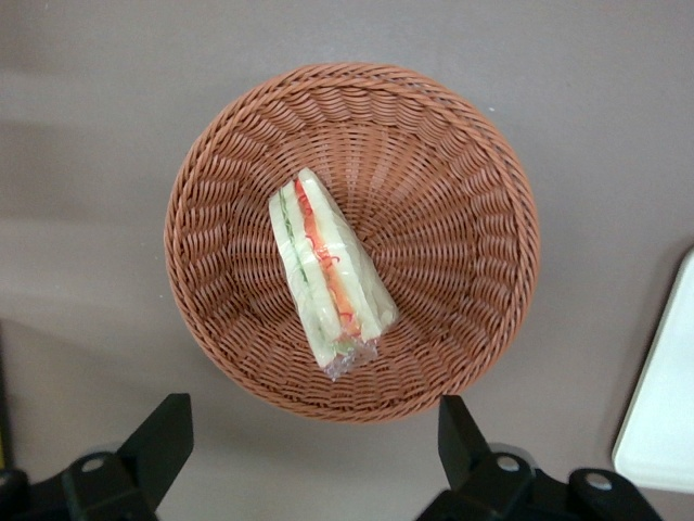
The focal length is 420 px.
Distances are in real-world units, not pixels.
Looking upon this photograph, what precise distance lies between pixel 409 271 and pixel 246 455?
0.277 m

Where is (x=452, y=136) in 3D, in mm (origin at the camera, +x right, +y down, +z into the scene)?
(76, -96, 309)

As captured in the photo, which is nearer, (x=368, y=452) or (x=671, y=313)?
(x=671, y=313)

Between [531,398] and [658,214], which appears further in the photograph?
[531,398]

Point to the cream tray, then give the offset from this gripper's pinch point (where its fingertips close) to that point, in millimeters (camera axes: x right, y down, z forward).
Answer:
[667,413], offset (326, 93, 250)

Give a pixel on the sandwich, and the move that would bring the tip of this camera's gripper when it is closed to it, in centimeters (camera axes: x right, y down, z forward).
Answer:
[324,271], offset (-0.5, -4.8, 12.8)

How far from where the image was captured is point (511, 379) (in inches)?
16.31

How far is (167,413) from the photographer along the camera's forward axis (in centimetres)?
13.0

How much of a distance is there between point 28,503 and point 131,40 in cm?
35.4

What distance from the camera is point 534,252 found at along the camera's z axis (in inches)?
12.37

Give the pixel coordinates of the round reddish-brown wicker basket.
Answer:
(455,163)

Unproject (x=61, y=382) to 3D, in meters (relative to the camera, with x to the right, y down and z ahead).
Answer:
(-0.307, 0.124, 0.444)

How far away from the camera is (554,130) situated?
343mm

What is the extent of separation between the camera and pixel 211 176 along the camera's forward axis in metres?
0.328

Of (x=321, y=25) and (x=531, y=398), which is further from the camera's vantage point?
(x=531, y=398)

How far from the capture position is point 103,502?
8.7 cm

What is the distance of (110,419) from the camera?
0.455 meters

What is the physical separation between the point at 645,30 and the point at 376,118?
213mm

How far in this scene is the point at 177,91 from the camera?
349 millimetres

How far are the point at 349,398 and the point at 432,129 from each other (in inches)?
9.47
